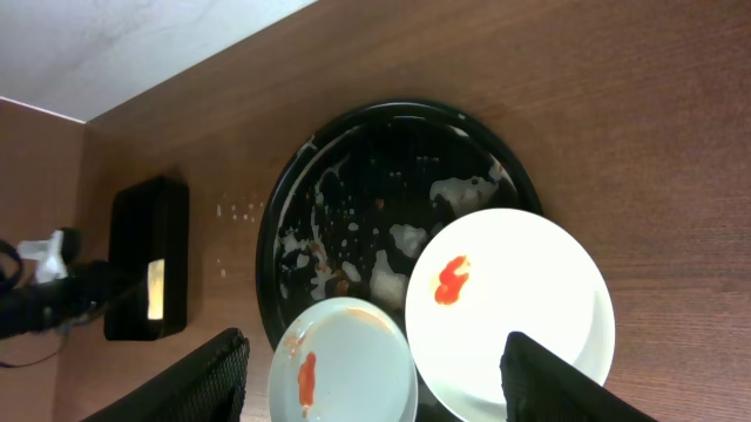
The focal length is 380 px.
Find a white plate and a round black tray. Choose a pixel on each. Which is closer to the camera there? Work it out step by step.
White plate: at (533, 293), depth ~ 33.5 cm
Round black tray: at (358, 177), depth ~ 46.7 cm
Comparison: 33.5 < 46.7
Closer to the camera: white plate
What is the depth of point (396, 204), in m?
0.434
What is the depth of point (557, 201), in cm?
34.7
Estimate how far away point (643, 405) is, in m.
0.292
